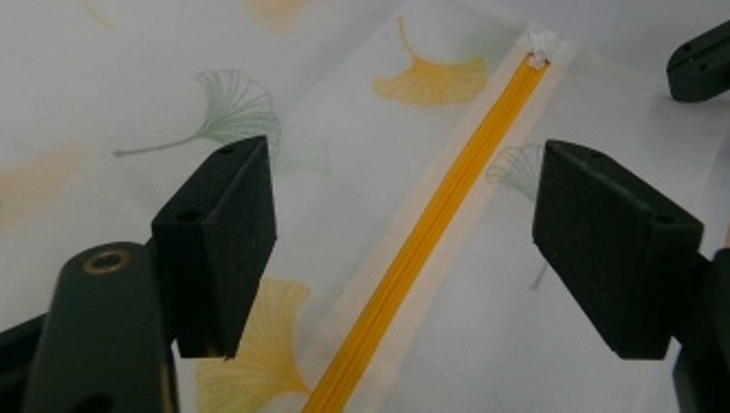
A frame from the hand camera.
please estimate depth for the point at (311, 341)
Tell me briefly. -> Somewhere near 6.2 inches.
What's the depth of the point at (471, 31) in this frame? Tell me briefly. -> Close to 9.4 inches.
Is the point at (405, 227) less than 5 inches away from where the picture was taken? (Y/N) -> N
